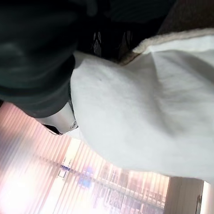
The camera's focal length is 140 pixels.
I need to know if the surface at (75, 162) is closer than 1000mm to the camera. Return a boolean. false
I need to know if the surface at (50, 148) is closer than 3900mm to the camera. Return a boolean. true
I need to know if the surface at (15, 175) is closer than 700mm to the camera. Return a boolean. false
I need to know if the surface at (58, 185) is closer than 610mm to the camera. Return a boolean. false
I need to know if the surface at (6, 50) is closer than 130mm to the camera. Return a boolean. true
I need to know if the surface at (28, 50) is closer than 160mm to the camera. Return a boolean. true
